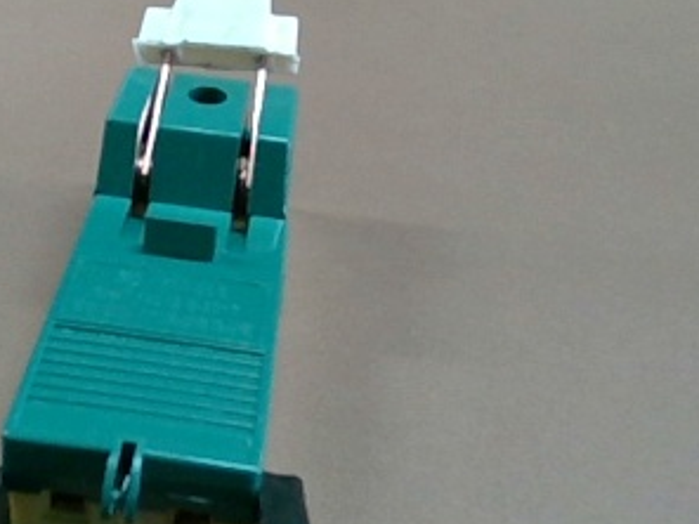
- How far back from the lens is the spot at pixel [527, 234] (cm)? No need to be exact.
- 27 cm
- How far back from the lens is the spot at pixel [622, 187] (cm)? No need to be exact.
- 29 cm
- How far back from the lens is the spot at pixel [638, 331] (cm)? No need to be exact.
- 24 cm
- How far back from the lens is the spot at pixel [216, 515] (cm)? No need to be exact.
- 15 cm
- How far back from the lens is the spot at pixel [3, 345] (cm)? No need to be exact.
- 20 cm
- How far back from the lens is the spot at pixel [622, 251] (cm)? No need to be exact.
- 27 cm
